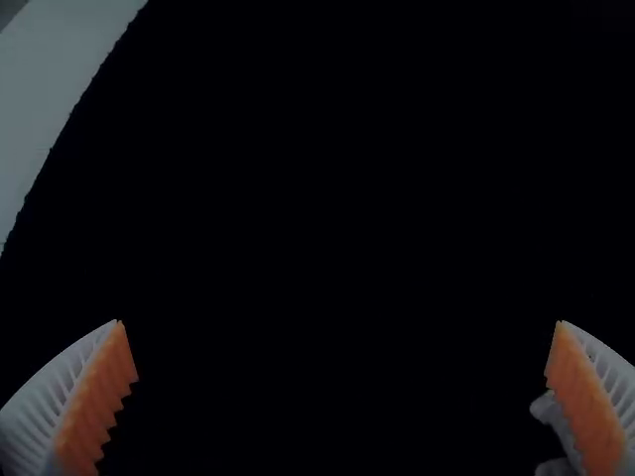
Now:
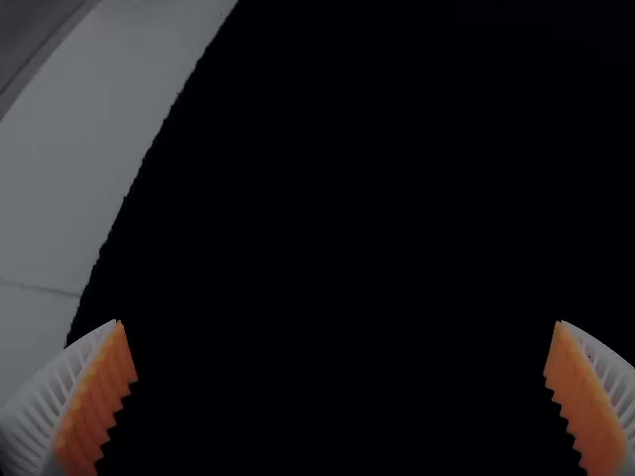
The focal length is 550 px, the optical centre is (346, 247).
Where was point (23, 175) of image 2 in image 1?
out of view
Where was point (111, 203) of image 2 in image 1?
[43, 155]
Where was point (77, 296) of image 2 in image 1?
[6, 243]
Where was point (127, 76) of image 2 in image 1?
[70, 39]
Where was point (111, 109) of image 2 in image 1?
[52, 69]
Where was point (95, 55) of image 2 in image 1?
[44, 23]
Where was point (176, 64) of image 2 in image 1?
[116, 25]
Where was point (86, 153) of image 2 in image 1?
[26, 111]
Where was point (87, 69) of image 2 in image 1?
[35, 36]
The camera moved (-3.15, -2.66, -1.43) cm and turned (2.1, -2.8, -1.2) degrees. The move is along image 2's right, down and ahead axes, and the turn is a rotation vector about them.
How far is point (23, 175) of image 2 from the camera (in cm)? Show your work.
Same point in image 1: out of view, so can't triangulate
Depth ≈ 36.8 cm
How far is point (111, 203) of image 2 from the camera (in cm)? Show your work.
Same point in image 1: (43, 155)
Lens distortion: too large to triangulate
Depth ≈ 34.8 cm
